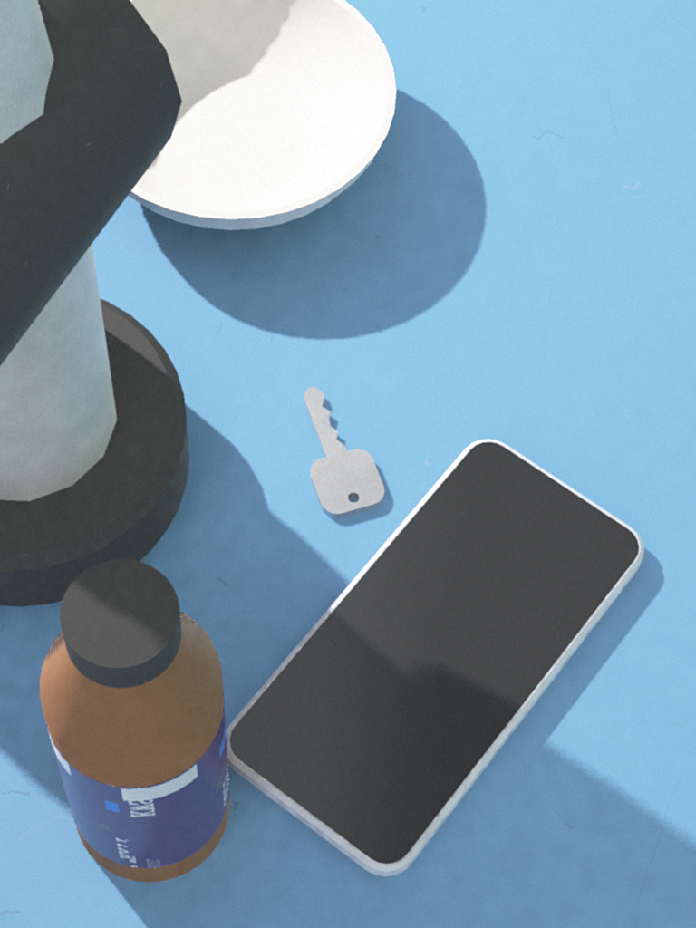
Distance (the bowl located at [265, 109], the bottle located at [138, 723]) ... 32.3 cm
Distance (the key located at [341, 468], the surface at [48, 222]) ... 20.3 cm
Distance (the surface at [304, 742], the phone located at [433, 656]) ... 5.2 cm
Distance (the surface at [34, 408], the surface at [269, 841]) ... 15.6 cm
Distance (the surface at [36, 699], the surface at [116, 588]) ... 15.6 cm
nearest pick (the bottle located at [138, 723], the phone located at [433, 656]) ... the bottle
